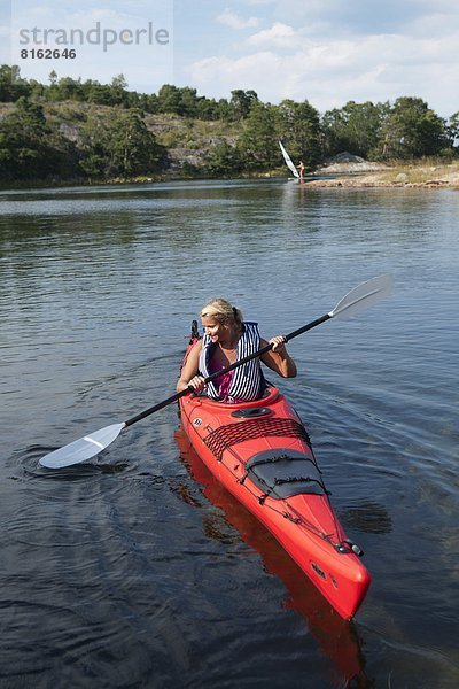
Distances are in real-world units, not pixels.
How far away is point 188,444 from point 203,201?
1434 inches

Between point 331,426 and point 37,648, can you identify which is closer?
point 37,648

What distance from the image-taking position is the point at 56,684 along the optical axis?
140 inches

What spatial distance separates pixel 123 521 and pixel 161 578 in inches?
33.7

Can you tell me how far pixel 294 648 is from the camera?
3.74 metres

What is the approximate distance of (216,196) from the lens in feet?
152

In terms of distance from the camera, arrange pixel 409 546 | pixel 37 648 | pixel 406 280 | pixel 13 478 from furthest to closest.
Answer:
1. pixel 406 280
2. pixel 13 478
3. pixel 409 546
4. pixel 37 648

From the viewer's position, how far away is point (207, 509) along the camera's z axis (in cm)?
536

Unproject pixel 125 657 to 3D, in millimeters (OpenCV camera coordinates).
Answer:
(-595, 1791, 3730)

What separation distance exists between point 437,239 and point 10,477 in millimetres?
17267

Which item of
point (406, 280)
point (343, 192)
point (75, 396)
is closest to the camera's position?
point (75, 396)

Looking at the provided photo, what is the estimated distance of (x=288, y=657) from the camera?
3.67 meters

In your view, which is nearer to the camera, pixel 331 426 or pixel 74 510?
pixel 74 510

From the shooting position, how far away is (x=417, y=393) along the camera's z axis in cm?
765

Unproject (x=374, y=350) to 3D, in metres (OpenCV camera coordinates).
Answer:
(2.11, 0.09, 9.48)

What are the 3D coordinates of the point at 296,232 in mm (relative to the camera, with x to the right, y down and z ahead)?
(2501, -4168, 24266)

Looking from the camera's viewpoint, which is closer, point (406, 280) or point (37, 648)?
point (37, 648)

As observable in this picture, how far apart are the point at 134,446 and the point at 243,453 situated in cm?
189

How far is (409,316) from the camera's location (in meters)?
11.3

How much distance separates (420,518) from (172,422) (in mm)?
3150

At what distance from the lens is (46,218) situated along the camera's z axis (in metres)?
31.6

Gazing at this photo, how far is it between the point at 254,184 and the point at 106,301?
56504 millimetres

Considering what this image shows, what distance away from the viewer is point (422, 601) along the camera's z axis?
13.4 feet
